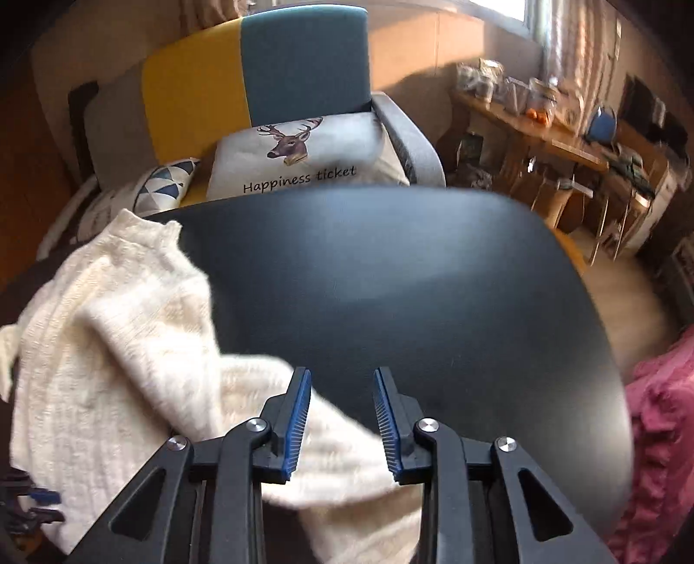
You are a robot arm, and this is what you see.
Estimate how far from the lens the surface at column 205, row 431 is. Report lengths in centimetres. That's 14 cm.
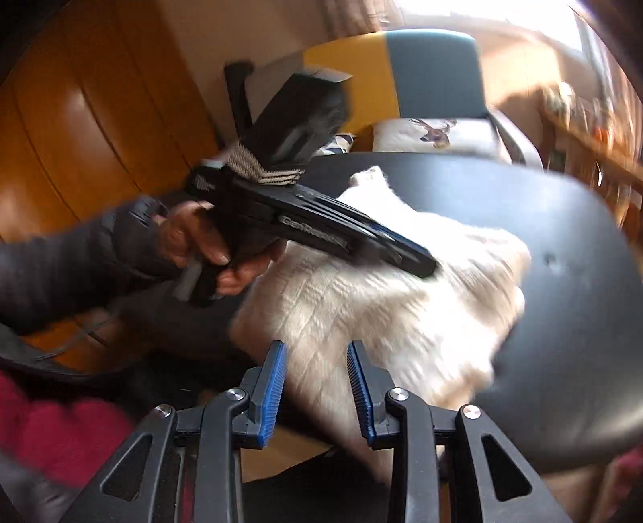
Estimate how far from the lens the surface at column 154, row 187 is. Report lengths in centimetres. That's 113 cm.
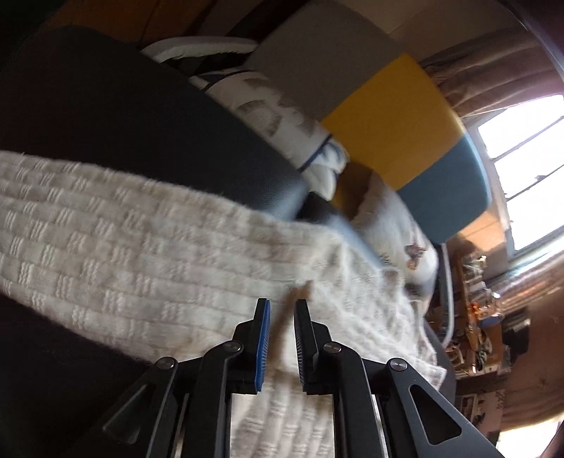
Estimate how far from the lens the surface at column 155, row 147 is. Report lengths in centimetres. That's 17 cm.
